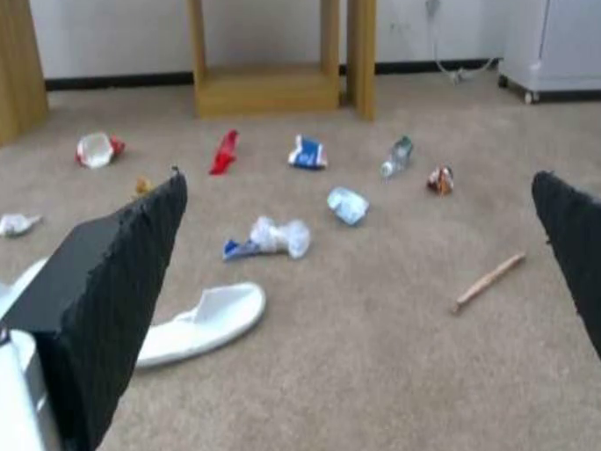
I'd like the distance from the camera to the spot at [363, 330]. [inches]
30.4 inches, roughly.
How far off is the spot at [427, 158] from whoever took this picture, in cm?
It's about 134.9 centimeters away.
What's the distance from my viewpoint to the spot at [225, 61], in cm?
Approximately 207.9 centimeters.
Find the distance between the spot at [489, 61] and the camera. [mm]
Roughly 2244 millimeters.
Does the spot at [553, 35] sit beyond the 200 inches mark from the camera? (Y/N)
N.
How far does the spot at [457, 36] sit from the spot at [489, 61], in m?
Somewhere around 0.236 meters.
